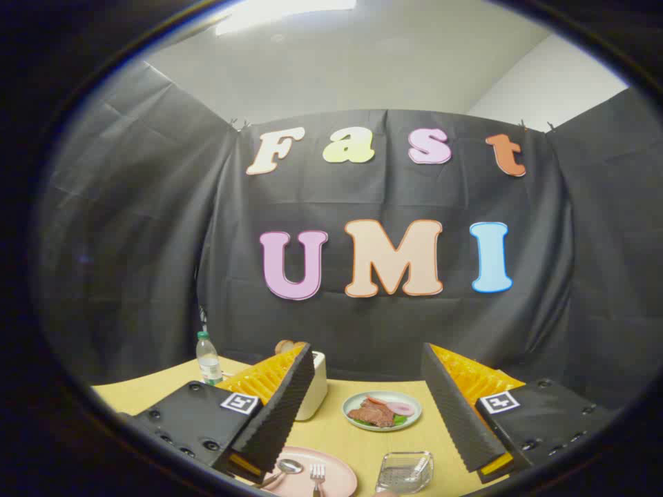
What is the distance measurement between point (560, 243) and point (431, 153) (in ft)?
2.33

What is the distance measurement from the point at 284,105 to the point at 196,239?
1.42 m

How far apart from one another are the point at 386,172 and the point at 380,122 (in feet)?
1.15

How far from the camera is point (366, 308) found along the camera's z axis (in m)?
0.76

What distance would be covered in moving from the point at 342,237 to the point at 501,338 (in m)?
0.74

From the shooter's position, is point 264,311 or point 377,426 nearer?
point 377,426

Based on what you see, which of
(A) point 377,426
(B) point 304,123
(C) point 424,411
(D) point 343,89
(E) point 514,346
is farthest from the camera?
(D) point 343,89

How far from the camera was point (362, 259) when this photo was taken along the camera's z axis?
800 millimetres

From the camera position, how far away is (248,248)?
37.06 inches

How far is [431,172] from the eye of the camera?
79.2cm

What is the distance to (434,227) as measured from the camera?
747 mm

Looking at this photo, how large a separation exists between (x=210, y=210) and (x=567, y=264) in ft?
5.44

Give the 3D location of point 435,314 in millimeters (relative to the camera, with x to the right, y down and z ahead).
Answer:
(351, 263, 690)

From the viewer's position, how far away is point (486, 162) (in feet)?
2.40

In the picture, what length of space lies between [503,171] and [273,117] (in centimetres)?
158.3

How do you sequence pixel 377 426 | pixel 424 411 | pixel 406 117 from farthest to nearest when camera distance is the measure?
pixel 406 117, pixel 424 411, pixel 377 426

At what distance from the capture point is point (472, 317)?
0.65 meters

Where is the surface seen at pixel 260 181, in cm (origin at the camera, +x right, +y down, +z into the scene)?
(-35.3, -36.5, 100.8)

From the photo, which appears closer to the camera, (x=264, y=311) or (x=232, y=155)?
(x=264, y=311)

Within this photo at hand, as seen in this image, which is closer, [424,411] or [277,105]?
[424,411]

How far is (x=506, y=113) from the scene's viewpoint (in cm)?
88.5

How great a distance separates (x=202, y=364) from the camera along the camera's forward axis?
1.519 feet

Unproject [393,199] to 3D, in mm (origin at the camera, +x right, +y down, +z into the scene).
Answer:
(227, -214, 814)
